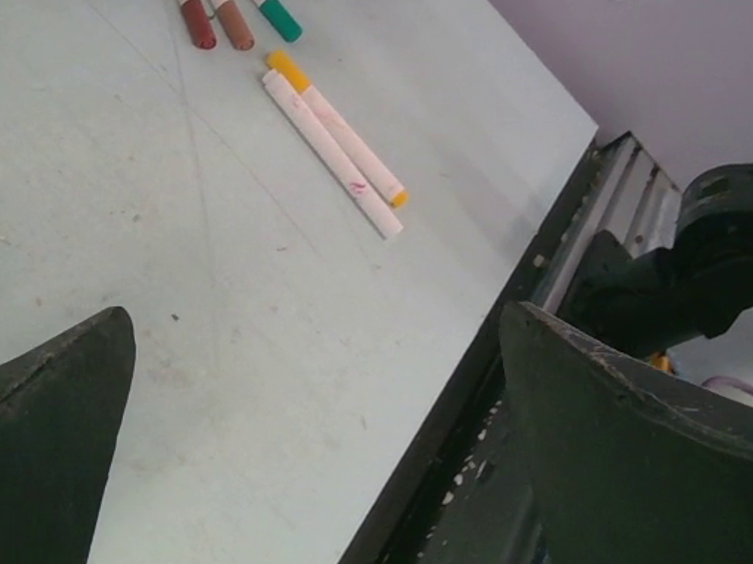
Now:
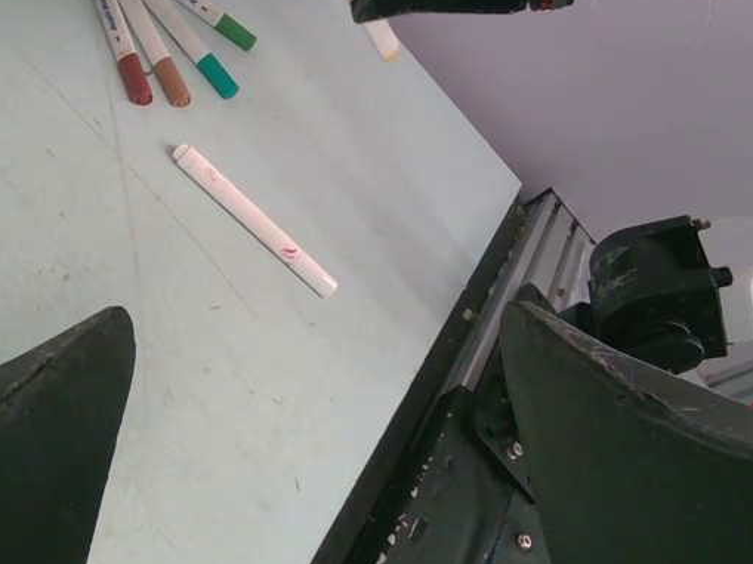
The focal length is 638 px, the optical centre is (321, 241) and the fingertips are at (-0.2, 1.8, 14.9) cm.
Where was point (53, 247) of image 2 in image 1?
[124, 189]
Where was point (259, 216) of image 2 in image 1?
[334, 147]
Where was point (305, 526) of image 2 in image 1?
[371, 463]
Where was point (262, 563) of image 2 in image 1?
[330, 495]
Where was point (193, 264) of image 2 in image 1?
[260, 205]
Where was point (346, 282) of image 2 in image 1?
[413, 224]
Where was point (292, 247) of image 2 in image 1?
[361, 182]
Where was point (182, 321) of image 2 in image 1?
[249, 262]
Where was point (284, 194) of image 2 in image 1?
[350, 136]
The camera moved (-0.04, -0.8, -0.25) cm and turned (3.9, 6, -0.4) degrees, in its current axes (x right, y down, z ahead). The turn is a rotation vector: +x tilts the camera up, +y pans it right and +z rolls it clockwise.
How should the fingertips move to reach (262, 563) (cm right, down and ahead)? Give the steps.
In image 1: (330, 495)
Lens distortion: small, but the parallax is too slight for a reliable depth
Depth ~ 26.8 cm
Right of the camera = (x - centre x) * depth / focal length = (262 - 321) * 26.8 / 638 = -2.5 cm
Down from the camera = (y - centre y) * depth / focal length = (563 - 241) * 26.8 / 638 = 13.5 cm
Offset = (right, down, depth) - fingertips = (-2.5, 13.5, 26.8) - (-0.2, 1.8, 14.9) = (-2.3, 11.7, 11.9) cm
Between the fingers? no
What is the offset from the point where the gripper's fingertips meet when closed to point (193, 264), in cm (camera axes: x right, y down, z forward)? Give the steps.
In image 1: (260, 205)
Lens distortion: small, but the parallax is too slight for a reliable depth
Depth ~ 33.1 cm
Right of the camera = (x - centre x) * depth / focal length = (193 - 321) * 33.1 / 638 = -6.6 cm
Down from the camera = (y - centre y) * depth / focal length = (264 - 241) * 33.1 / 638 = 1.2 cm
Offset = (right, down, depth) - fingertips = (-6.6, 1.2, 33.1) - (-0.2, 1.8, 14.9) = (-6.4, -0.6, 18.2) cm
Between the fingers? no
